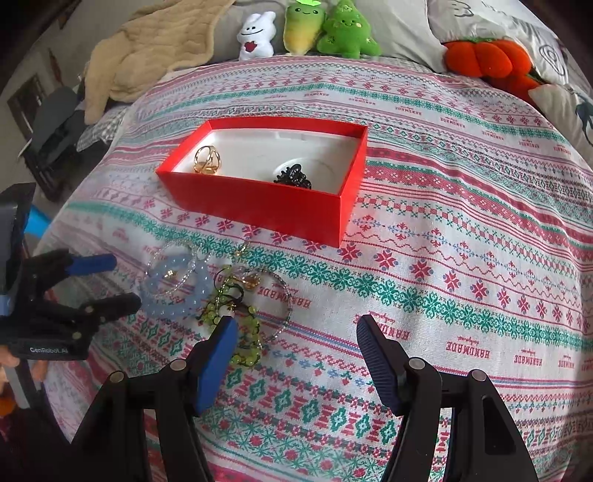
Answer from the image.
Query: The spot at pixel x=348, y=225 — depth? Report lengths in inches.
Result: Roughly 7.3 in.
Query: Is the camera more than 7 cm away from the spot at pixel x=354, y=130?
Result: Yes
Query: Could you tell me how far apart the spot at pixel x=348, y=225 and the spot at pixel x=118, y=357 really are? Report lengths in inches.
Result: Somewhere around 9.3 in.
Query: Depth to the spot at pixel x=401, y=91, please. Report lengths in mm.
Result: It's about 263 mm away.
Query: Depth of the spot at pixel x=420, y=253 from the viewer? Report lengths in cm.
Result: Looks like 15.8 cm.
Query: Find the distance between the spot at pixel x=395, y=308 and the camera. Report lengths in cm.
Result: Its depth is about 14.7 cm.
